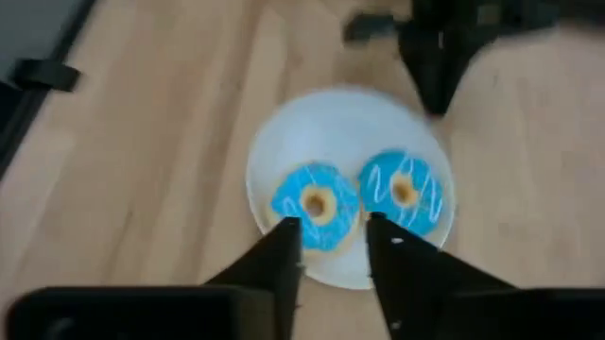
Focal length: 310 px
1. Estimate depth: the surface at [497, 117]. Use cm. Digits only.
34.8
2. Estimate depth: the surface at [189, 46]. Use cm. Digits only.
32.9
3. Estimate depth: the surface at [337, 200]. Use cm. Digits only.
25.0
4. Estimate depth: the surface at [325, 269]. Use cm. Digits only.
24.7
